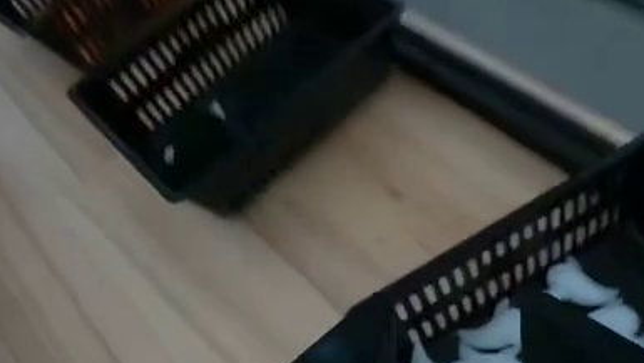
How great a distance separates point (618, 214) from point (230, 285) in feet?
0.642

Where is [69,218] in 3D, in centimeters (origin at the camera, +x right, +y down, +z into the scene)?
(-14.6, 2.3, 34.5)

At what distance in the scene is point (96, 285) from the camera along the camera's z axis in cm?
31.4

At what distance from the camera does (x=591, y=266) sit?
0.771 feet

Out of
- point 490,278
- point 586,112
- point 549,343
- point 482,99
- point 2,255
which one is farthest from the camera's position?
point 2,255

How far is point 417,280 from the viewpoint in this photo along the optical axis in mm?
208

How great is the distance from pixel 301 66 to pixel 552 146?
0.165 m

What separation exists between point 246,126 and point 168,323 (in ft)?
0.393

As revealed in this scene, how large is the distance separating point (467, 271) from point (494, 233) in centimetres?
2.0

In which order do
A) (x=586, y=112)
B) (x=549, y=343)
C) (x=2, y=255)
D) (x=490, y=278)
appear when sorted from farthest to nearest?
(x=2, y=255) → (x=586, y=112) → (x=490, y=278) → (x=549, y=343)

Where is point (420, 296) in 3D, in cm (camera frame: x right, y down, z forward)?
(4.0, 4.6, 21.3)

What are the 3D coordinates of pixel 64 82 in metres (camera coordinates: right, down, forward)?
(-0.174, -0.067, 0.412)

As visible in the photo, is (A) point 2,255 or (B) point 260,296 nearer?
(B) point 260,296

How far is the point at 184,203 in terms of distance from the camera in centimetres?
32.7

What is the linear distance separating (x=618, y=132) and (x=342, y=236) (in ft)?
0.492

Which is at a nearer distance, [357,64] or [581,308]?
[581,308]

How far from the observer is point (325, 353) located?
3.01 inches

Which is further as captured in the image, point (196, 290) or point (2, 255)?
point (2, 255)

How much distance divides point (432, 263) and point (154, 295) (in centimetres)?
16.2

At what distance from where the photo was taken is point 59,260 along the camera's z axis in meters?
0.330

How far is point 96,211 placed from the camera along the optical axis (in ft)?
1.121

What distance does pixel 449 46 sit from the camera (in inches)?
12.11

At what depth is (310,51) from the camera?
0.360 meters
